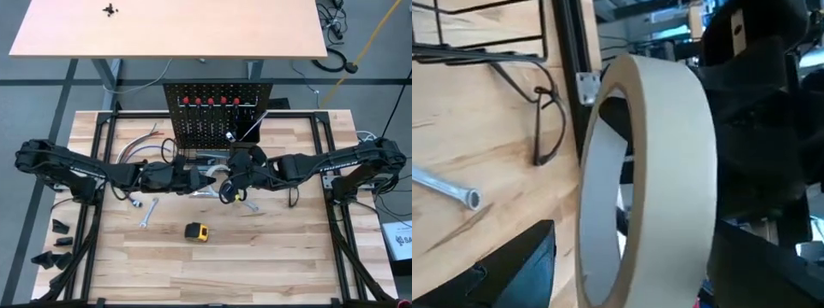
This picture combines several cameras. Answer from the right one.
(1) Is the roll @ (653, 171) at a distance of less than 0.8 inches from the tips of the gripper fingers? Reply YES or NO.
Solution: NO.
